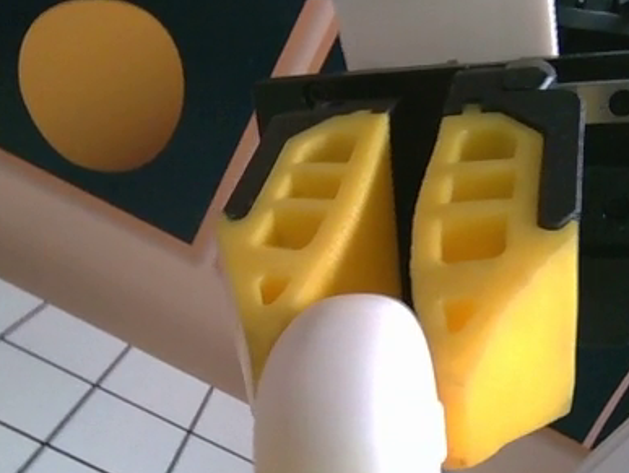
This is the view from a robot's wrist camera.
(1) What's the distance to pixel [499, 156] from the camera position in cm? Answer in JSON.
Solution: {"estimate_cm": 12.1}
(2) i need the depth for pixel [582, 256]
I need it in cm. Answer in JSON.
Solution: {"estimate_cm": 15.0}
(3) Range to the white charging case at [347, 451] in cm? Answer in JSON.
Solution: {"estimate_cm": 6.5}
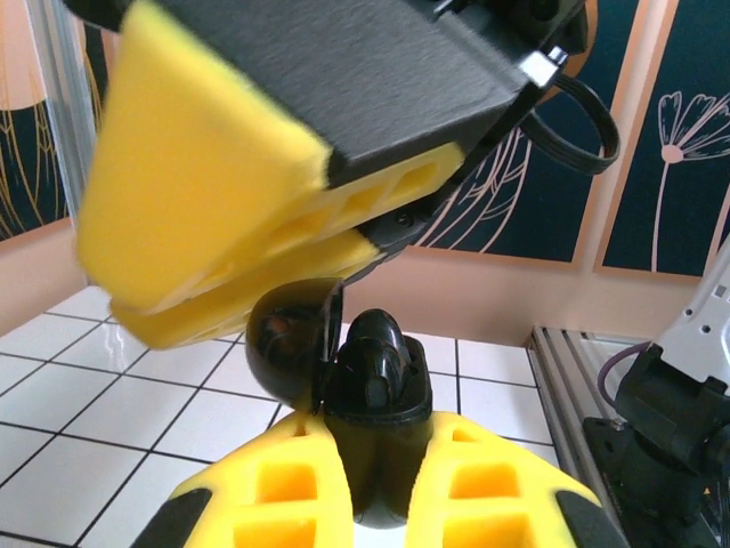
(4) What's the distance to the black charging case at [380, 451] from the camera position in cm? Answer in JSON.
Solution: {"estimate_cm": 7.8}
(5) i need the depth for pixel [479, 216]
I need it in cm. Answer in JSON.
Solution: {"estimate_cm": 65.6}
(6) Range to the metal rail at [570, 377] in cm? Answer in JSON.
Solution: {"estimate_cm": 58.9}
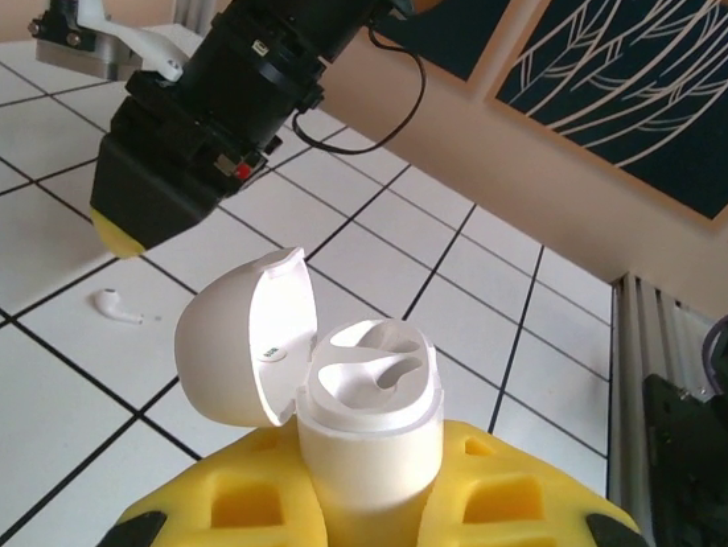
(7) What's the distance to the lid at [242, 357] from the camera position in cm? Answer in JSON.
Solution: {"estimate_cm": 6.9}
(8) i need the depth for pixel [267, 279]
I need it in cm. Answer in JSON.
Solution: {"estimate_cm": 8.0}
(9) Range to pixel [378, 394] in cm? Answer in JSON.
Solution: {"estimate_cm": 7.3}
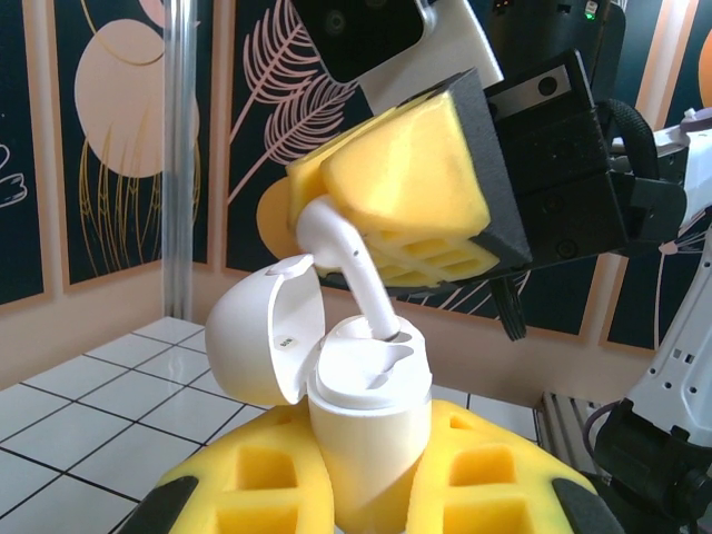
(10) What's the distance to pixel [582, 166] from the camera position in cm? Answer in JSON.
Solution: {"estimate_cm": 13.7}
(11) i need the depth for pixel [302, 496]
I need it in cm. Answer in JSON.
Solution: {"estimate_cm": 5.8}
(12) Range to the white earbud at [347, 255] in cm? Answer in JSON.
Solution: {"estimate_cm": 8.7}
